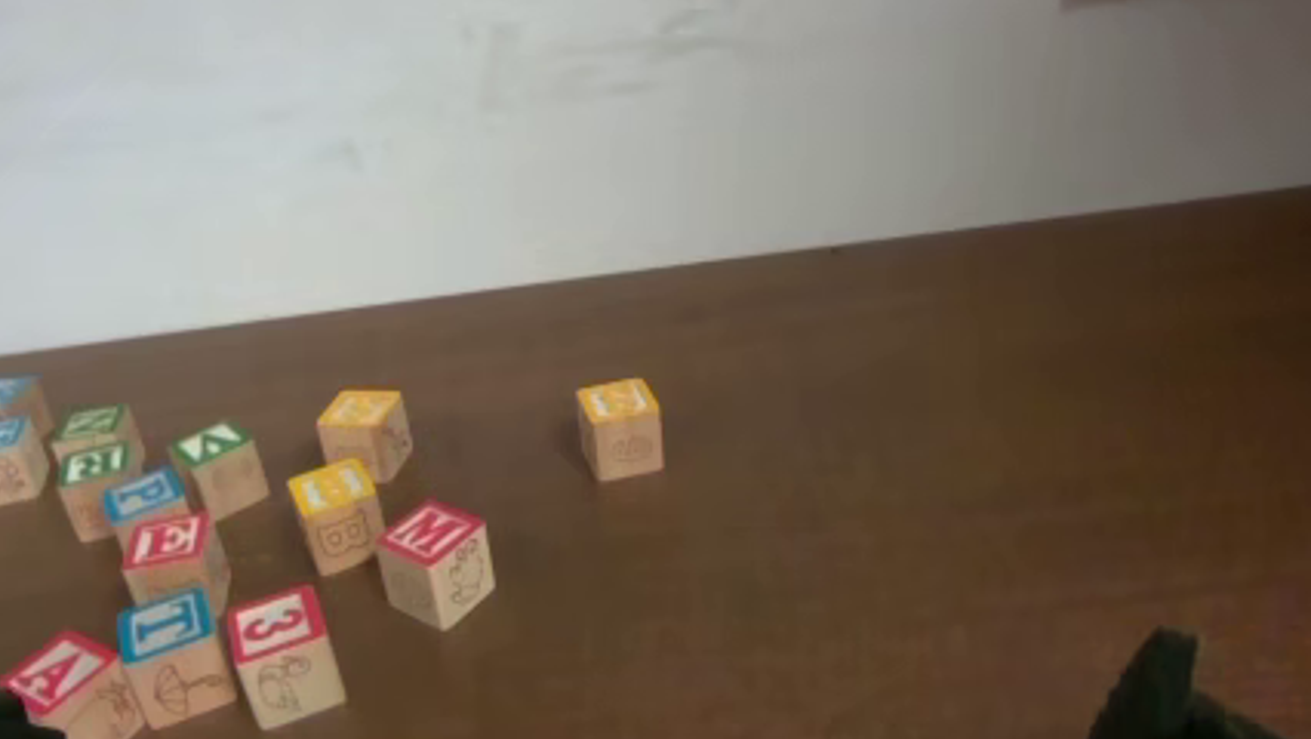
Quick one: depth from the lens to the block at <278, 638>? About 32.8 centimeters from the camera.
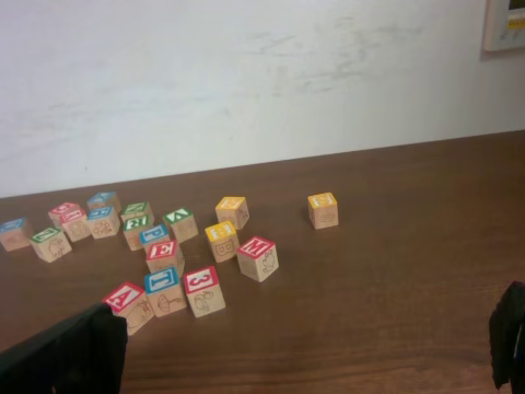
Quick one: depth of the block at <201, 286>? About 32.6 centimeters from the camera.
